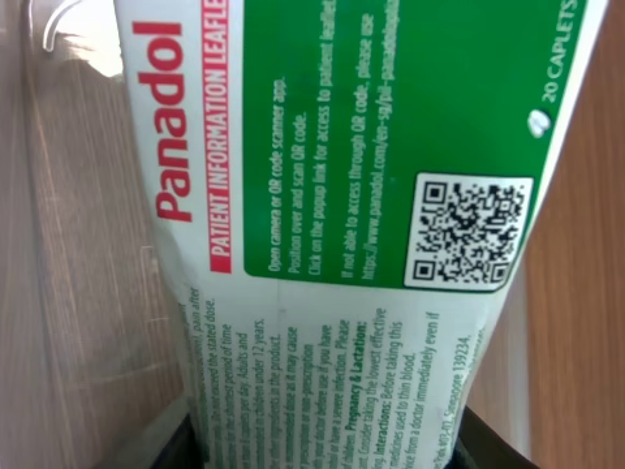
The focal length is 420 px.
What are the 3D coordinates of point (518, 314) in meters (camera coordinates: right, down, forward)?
(0.134, 0.052, 0.268)

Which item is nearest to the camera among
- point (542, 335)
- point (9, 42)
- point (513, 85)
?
point (513, 85)

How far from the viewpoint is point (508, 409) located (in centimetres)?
26.6

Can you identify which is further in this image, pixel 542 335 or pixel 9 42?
pixel 542 335

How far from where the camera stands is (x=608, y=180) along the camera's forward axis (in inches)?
12.19

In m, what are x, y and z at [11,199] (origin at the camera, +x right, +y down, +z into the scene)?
(-0.104, -0.012, 0.148)

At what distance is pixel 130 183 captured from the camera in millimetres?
164

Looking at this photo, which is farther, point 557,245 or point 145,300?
point 557,245

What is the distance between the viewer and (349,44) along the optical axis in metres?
0.046

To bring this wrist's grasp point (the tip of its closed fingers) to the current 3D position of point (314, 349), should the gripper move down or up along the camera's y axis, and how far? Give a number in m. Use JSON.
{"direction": "up", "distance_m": 0.018}

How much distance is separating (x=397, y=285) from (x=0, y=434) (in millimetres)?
163

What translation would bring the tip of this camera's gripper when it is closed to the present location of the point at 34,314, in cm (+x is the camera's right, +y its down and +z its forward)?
(-10.1, -0.6, 5.7)

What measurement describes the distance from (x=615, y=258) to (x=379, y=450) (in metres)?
0.337

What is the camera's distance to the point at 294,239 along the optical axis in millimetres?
54

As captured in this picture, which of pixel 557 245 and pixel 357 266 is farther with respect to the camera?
pixel 557 245

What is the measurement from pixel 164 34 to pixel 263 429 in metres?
0.056

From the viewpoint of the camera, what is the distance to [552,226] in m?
0.282

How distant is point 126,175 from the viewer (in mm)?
164

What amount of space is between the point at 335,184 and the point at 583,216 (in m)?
0.313

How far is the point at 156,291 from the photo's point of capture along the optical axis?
0.170m

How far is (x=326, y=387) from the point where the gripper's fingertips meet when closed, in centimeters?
3.6

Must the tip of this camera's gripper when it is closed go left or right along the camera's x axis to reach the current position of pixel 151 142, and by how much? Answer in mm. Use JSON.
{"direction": "left", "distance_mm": 23}

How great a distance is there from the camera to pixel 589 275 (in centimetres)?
30.2

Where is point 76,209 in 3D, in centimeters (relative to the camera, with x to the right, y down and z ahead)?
(-8.6, -0.9, 15.7)

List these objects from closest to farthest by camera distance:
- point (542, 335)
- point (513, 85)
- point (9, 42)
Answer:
point (513, 85), point (9, 42), point (542, 335)

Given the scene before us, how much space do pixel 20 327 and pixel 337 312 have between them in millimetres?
142

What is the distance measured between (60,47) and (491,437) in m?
0.178
